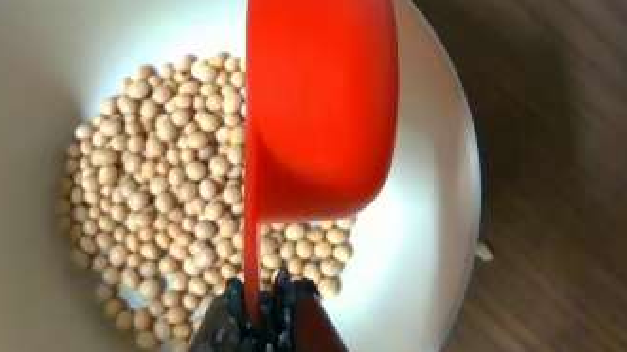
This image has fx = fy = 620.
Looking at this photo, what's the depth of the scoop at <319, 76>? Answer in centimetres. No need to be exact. 10 cm
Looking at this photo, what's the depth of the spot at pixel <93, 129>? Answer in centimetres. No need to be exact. 23 cm
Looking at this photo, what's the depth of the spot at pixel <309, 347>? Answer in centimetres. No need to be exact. 8 cm
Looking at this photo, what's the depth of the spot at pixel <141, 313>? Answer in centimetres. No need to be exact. 22 cm
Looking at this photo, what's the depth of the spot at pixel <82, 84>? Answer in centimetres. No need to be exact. 22 cm
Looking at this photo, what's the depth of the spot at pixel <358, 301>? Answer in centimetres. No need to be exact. 21 cm
